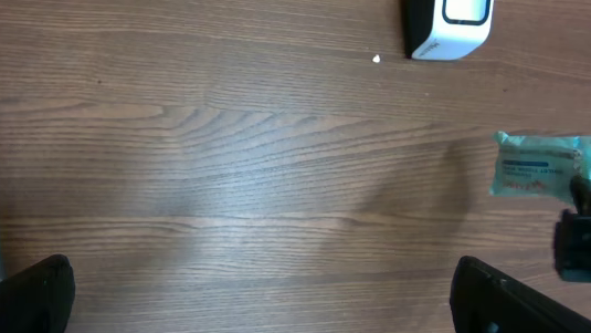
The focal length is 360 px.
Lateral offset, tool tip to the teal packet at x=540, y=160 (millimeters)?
It's 297 millimeters right.

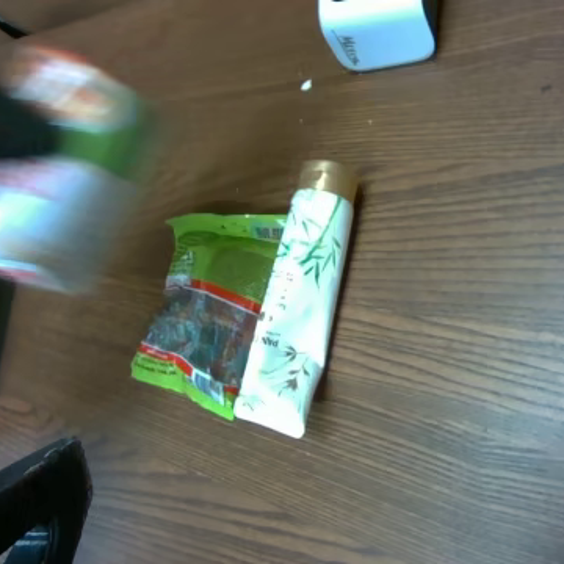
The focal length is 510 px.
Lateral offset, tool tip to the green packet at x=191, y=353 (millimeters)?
It's 121 millimeters left.

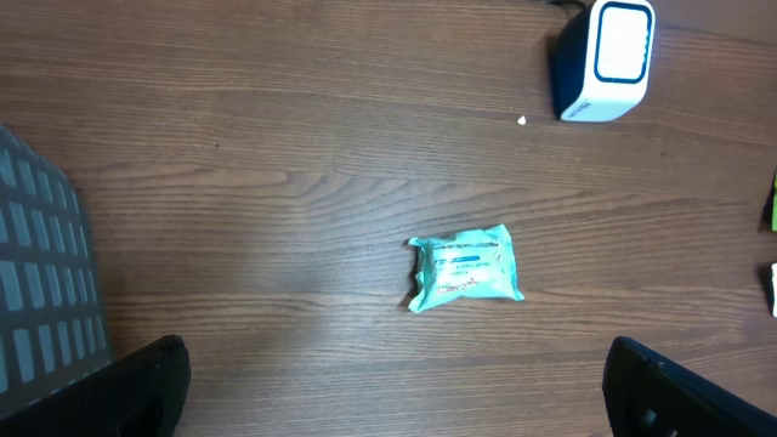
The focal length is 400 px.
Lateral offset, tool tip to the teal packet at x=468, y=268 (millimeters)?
It's 77 millimeters right.

